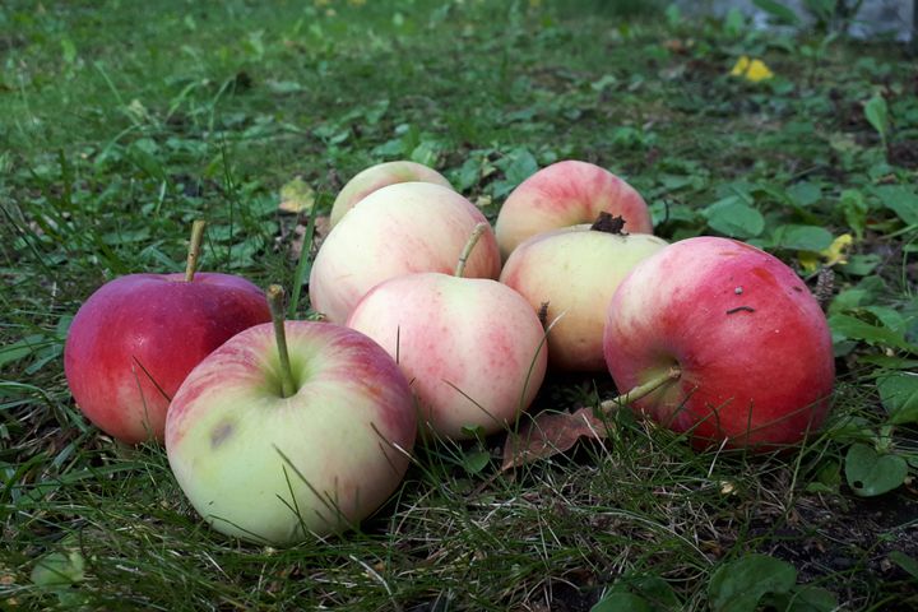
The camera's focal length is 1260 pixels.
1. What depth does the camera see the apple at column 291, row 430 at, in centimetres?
32.9
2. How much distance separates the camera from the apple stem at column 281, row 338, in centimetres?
33.4
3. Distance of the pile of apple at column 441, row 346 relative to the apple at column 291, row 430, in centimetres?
6.2
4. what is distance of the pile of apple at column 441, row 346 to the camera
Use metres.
0.373
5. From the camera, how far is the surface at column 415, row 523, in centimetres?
35.6
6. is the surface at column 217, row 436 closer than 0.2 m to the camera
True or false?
false
